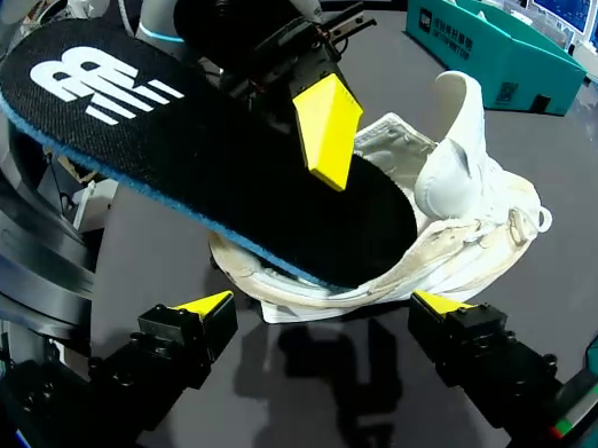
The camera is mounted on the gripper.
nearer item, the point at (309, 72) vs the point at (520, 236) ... point at (309, 72)
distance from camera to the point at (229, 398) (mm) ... 170
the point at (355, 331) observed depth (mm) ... 184
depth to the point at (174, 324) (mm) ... 67
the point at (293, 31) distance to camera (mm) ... 105
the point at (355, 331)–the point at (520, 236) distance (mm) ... 159
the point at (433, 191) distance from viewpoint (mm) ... 90
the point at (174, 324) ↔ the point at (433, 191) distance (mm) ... 110
